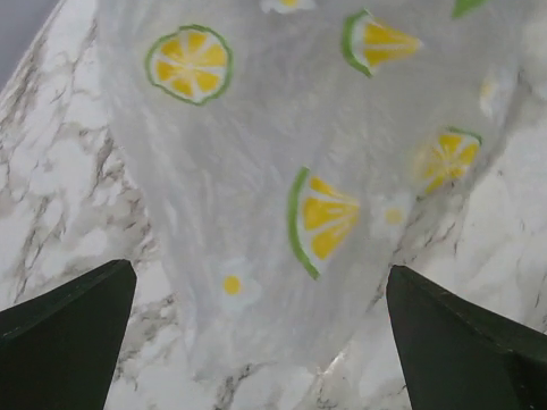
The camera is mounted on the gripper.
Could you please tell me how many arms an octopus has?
An octopus has eight arms.

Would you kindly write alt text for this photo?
A thin, translucent plastic sheet or bag with a fruit and flower print lies on a marbled surface between two dark gripper fingers.

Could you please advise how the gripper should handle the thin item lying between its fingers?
Pinch a fold gently and lift slowly.

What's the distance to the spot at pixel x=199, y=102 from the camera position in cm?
30.5

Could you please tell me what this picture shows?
It shows a close view of a see-through plastic item printed with yellow and green citrus slices and white flowers, resting on a white and grey marble-patterned surface with dark gripper fingers at the lower corners.

